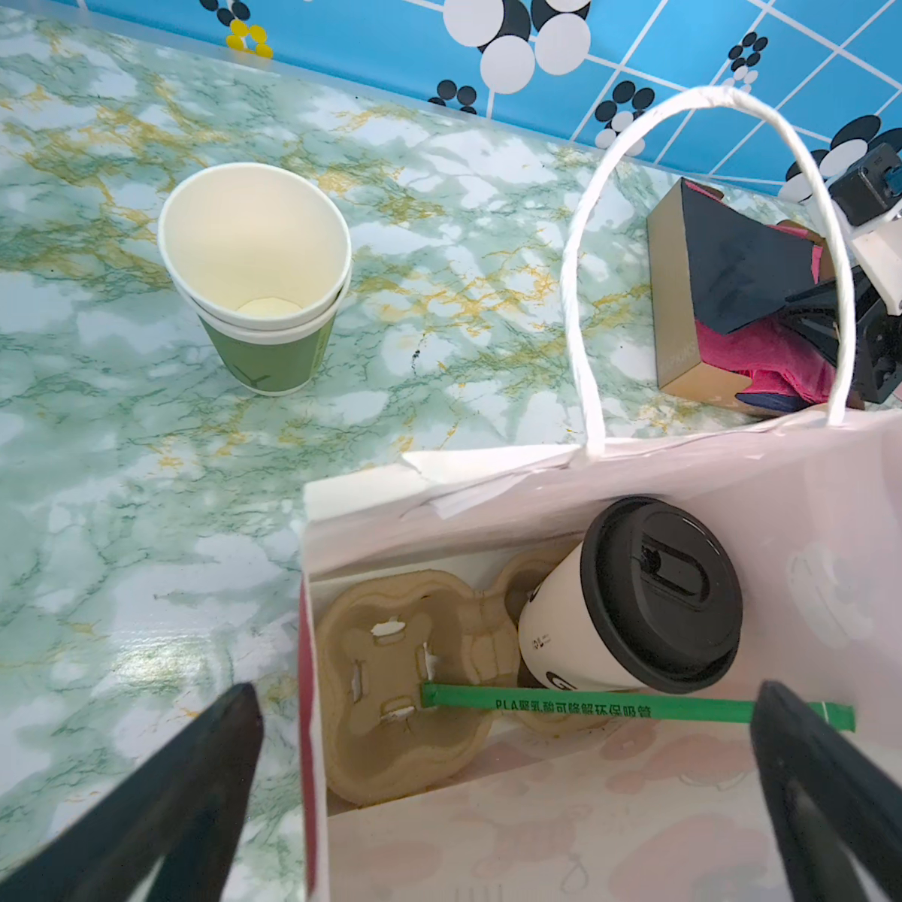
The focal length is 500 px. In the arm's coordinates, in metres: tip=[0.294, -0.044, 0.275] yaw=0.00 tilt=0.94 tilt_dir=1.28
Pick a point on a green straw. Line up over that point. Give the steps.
Green straw: at (460, 697)
Going straight down, the gripper lands at: (348, 679)
Offset right in the image ≈ 0.059 m
Offset up in the image ≈ -0.009 m
Image right, in the arm's axes = (cos(yaw), sin(yaw)) = (cos(0.00), sin(0.00)) = (1.000, 0.000)
Image up, in the arm's axes = (-sin(yaw), cos(yaw)) = (0.000, 1.000)
Move = offset right * image right + offset up * image up = 0.059 * (1.000, 0.000) + (-0.009) * (0.000, 1.000) = (0.059, -0.009) m
Goal = tip + move = (0.294, -0.044) + (0.059, -0.009) = (0.353, -0.053) m
Length of the move = sqrt(0.059^2 + (-0.009)^2) = 0.060 m
Lined up already (within 0.02 m)? 0.060 >= 0.02, so no
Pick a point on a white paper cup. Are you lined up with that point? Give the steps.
White paper cup: at (631, 618)
Going straight down, the gripper lands at: (348, 679)
Offset right in the image ≈ 0.105 m
Offset up in the image ≈ 0.025 m
Image right, in the arm's axes = (cos(yaw), sin(yaw)) = (cos(0.00), sin(0.00)) = (1.000, 0.000)
Image up, in the arm's axes = (-sin(yaw), cos(yaw)) = (0.000, 1.000)
Move = offset right * image right + offset up * image up = 0.105 * (1.000, 0.000) + 0.025 * (0.000, 1.000) = (0.105, 0.025) m
Goal = tip + move = (0.294, -0.044) + (0.105, 0.025) = (0.399, -0.019) m
Length of the move = sqrt(0.105^2 + 0.025^2) = 0.108 m
Lined up (within 0.02 m)? 0.108 >= 0.02, so no
